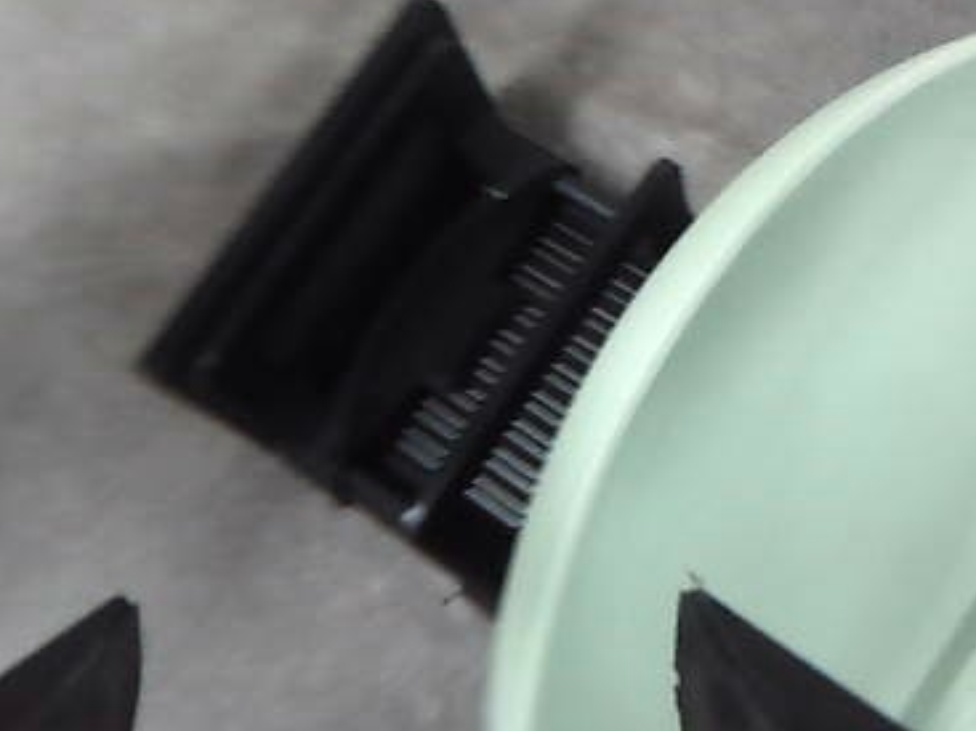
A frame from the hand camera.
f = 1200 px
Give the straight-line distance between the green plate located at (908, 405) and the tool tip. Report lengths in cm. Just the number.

14.9

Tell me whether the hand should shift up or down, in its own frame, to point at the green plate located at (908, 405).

down

